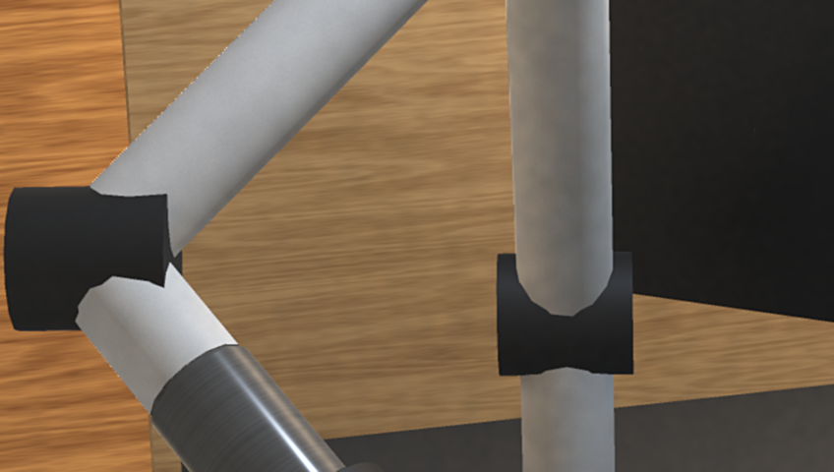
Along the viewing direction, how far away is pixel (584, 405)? Approx. 1.55 metres
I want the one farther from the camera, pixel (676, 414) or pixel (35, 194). Pixel (676, 414)
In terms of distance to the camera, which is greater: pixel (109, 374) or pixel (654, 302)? Pixel (109, 374)
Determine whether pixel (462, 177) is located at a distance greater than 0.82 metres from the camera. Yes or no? Yes
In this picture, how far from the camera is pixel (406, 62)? Approx. 1.81 metres
